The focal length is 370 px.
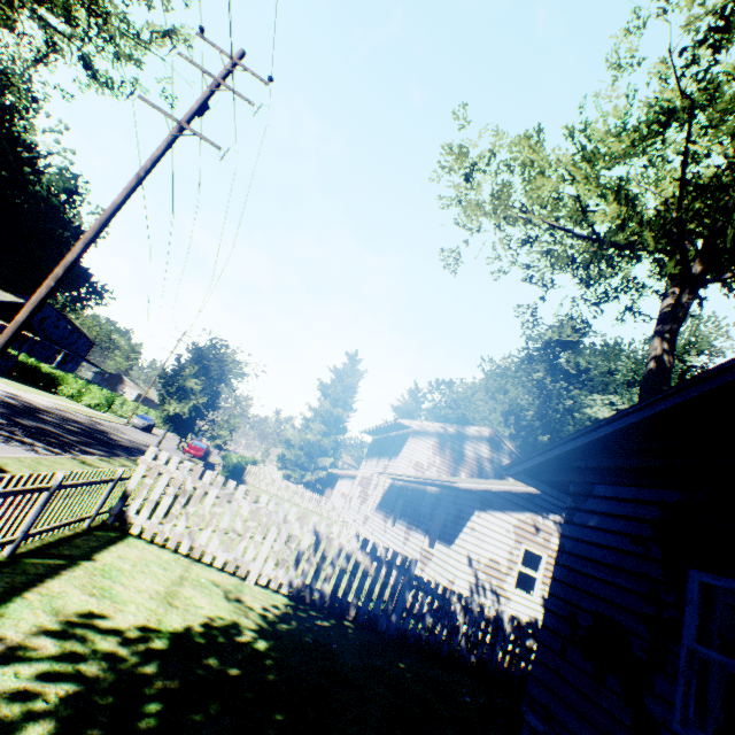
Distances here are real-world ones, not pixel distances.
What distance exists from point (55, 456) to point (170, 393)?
18.0 ft

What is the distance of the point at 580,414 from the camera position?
97.2 ft

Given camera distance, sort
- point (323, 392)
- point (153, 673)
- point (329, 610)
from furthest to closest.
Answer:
point (323, 392)
point (329, 610)
point (153, 673)

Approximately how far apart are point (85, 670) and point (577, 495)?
715 centimetres

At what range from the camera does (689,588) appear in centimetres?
422

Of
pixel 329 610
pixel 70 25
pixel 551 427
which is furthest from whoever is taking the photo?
pixel 551 427

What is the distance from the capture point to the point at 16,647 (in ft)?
12.9

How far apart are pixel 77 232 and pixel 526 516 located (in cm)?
9409

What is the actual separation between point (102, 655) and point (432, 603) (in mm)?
7723

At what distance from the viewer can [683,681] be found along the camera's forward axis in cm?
391

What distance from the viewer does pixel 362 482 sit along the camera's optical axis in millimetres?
29297

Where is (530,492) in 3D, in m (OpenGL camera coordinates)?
(6.07, -4.65, -13.72)

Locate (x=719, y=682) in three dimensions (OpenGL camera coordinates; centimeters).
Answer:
(587, -526, -613)

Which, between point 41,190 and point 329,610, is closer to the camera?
point 329,610

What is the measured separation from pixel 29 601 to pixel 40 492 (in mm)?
1529

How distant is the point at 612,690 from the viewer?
4480 mm

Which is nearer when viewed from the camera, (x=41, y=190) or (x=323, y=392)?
(x=323, y=392)

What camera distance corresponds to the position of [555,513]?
1377cm

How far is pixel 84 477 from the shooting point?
6.81 meters

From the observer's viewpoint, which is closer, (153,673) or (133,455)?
(153,673)

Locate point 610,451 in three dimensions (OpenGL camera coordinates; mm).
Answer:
(4020, -1397, -6082)

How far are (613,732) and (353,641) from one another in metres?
5.26

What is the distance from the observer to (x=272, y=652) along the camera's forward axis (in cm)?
611
